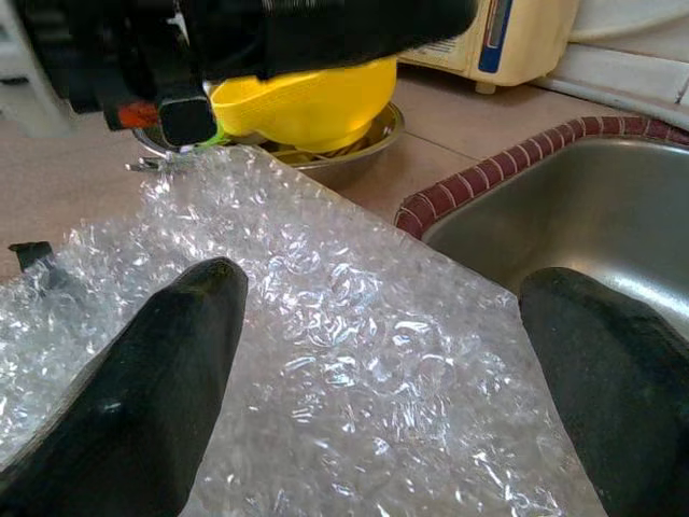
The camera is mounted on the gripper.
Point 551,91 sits 42 centimeters from the camera.
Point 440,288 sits 12 centimeters from the camera.
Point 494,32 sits 34 centimeters from the camera.
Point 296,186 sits 15 centimeters from the camera.
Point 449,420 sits 10 centimeters from the camera.
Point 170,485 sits 6 centimeters from the camera.
